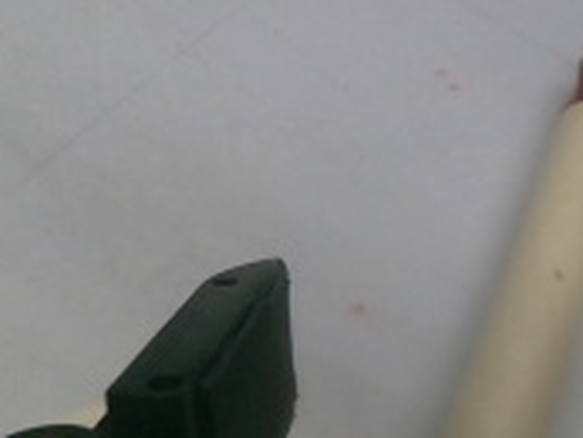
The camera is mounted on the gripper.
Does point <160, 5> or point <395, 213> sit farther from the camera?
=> point <160, 5>
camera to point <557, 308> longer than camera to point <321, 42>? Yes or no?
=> no
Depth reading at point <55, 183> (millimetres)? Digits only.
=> 196
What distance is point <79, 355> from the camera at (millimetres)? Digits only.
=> 170
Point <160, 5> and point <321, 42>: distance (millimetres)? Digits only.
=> 47
